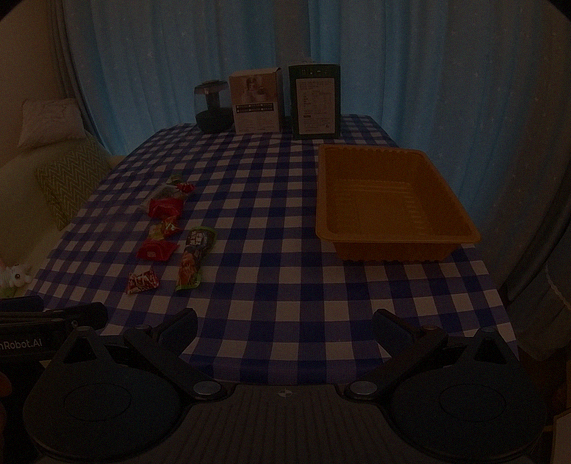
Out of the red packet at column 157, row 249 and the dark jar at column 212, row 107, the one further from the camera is the dark jar.
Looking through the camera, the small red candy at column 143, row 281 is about 33.4 cm away.
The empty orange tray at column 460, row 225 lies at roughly 31.1 cm from the camera.
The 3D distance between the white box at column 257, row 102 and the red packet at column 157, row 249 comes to 52.6 cm.
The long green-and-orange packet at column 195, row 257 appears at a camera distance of 35.2 cm.
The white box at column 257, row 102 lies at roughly 67.6 cm from the camera.
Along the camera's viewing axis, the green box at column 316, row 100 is 59.5 cm out.
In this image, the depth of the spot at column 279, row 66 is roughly 77.2 cm.
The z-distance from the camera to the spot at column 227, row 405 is 5.1 cm.
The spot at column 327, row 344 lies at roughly 27.0 cm from the camera.
